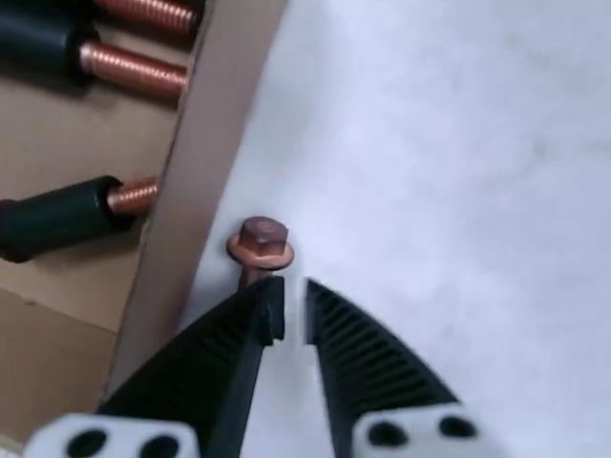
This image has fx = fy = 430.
1. Can you tell how far the tabletop near (x=458, y=142) is from the camera in cm?
12.8 centimetres
2. Can you tell how far the cardboard box near (x=191, y=191) is from the camera in cm?
10.9 centimetres
3. Can you tell how far the loose bolt near (x=261, y=243) is from the camera in cm?
12.7 centimetres
4. Can you tell how far the point at (x=323, y=93) is from the camera in cm?
12.9 centimetres
5. Can you tell how far the point at (x=263, y=443) is from the camera in cm?
16.8 centimetres
6. Can you tell how far the point at (x=94, y=321) is from the camera in cm?
15.9 centimetres
7. Need the farther of the point at (x=149, y=258) and the point at (x=502, y=202) from the camera.
The point at (x=502, y=202)
8. Compute the depth of the point at (x=560, y=28) in camera coordinates. Report lengths in cm.
11.7 centimetres
